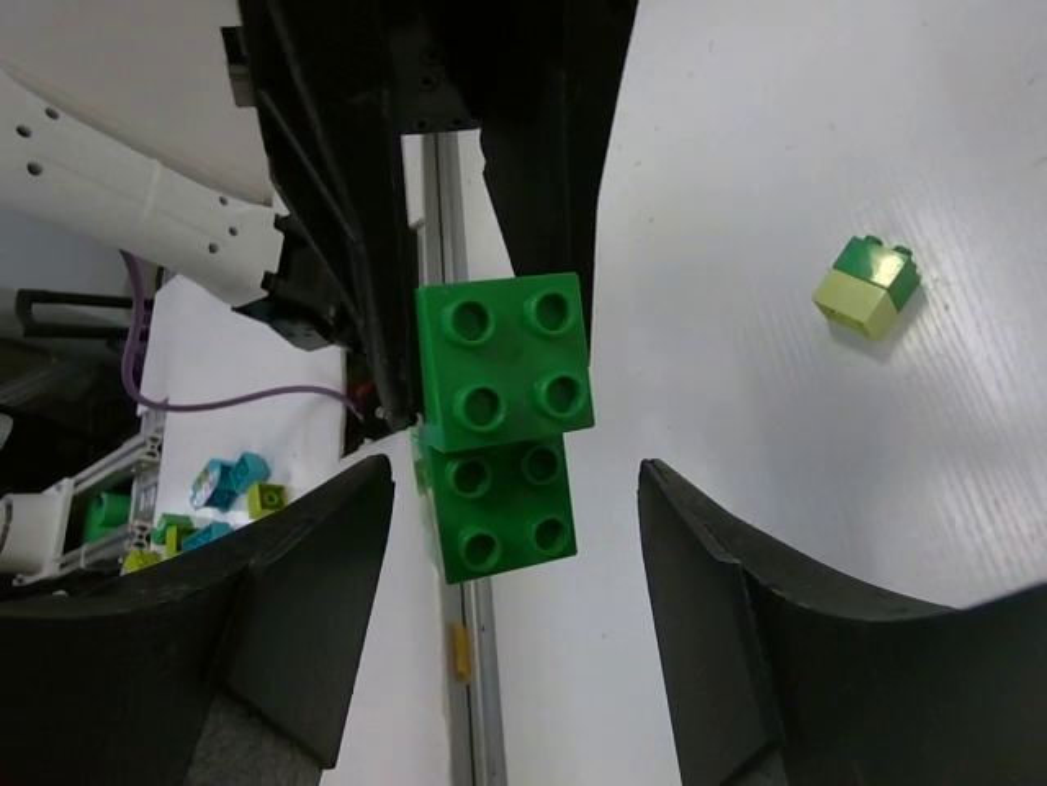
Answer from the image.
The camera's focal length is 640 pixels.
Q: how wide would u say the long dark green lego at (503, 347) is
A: 32 mm
